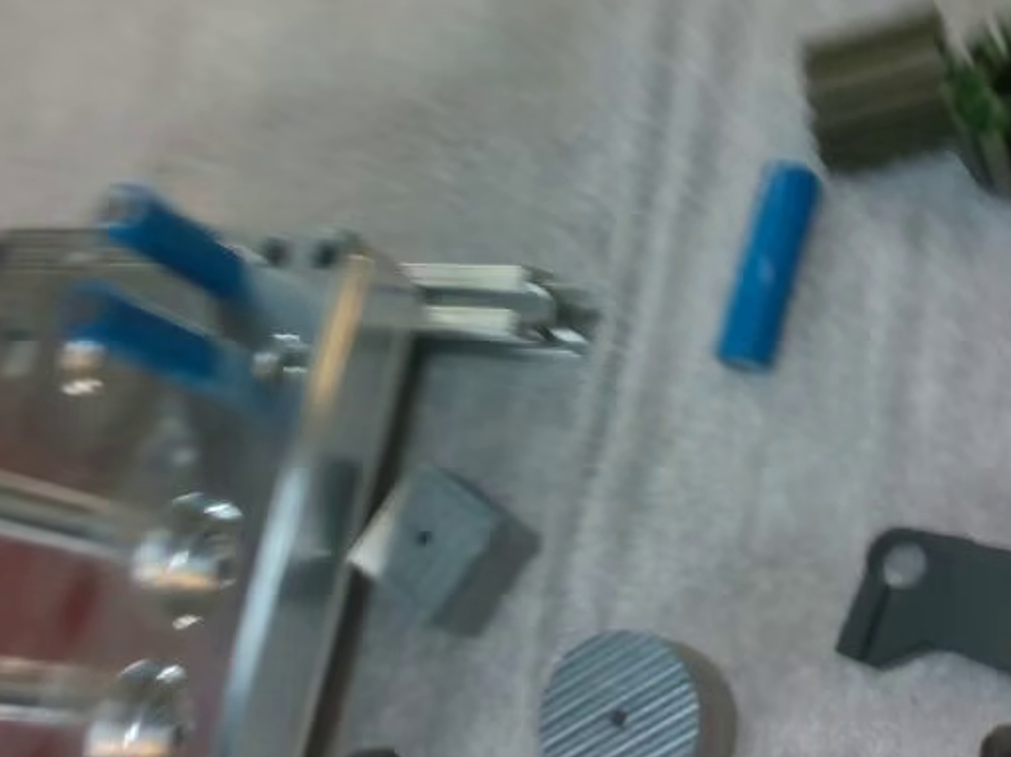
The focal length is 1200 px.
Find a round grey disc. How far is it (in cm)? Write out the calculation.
Position in the image: (637, 708)
Edge pixels: (541, 714), (734, 733)
Apparent size = √((734 - 541)² + (733 - 714)²) = 194 px
Actual size ≈ 5.5 cm
Depth = focal length · actual size / apparent size = 1200 · 5.5 / 194 = 34.0 cm
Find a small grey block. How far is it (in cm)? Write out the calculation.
Position in the image: (460, 549)
Edge pixels: (414, 608), (483, 497)
Apparent size = √((483 - 414)² + (608 - 497)²) = 131 px
Actual size ≈ 4.0 cm
Depth = focal length · actual size / apparent size = 1200 · 4.0 / 131 = 36.6 cm
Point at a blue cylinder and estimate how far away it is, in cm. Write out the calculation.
Position in the image: (789, 187)
Edge pixels: (742, 370), (797, 163)
Apparent size = √((797 - 742)² + (370 - 163)²) = 214 px
Actual size ≈ 6.8 cm
Depth = focal length · actual size / apparent size = 1200 · 6.8 / 214 = 38.1 cm
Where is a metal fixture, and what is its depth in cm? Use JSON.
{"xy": [133, 718], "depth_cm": 37.1}
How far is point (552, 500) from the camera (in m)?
0.395
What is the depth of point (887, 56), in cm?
36.4
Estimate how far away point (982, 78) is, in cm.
33.4
